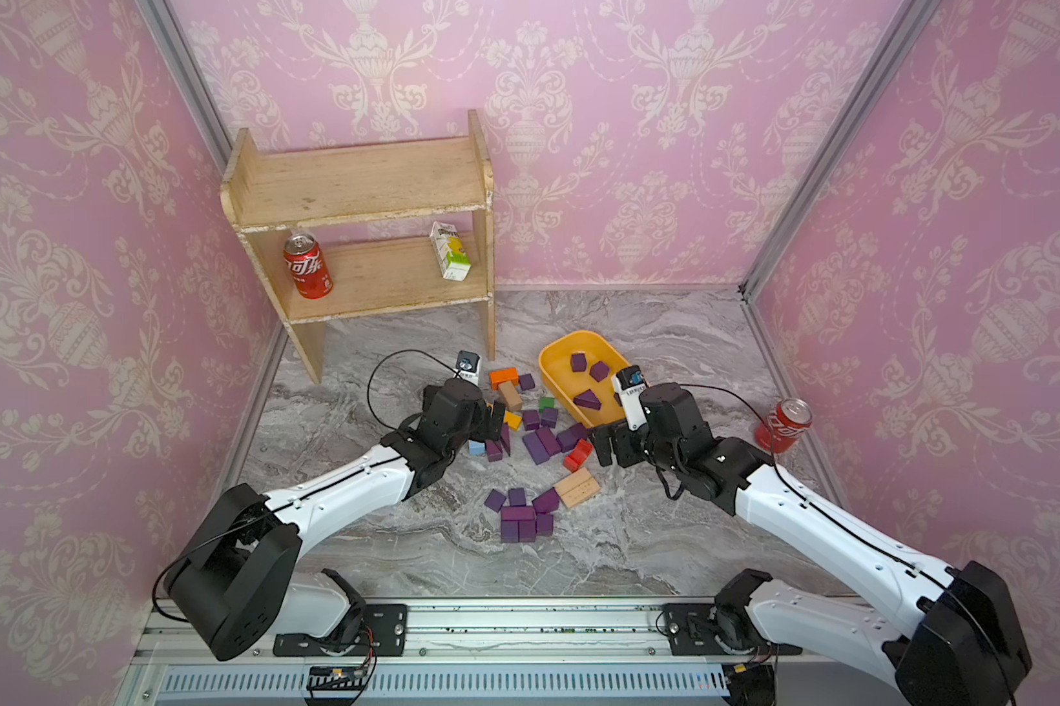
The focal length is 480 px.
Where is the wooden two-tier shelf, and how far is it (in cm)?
(371, 277), 95.9 cm
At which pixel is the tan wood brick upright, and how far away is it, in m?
(512, 398), 1.000 m
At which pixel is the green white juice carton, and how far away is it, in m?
(449, 250), 0.925 m
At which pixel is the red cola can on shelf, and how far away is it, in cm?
(303, 259), 83.9 cm
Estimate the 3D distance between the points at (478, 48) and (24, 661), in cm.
106.6
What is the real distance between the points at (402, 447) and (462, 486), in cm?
32.1
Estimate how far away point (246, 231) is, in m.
0.73
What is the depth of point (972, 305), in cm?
69.5
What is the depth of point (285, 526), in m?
0.45
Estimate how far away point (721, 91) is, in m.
0.88
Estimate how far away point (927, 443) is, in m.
0.77
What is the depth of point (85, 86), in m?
0.66
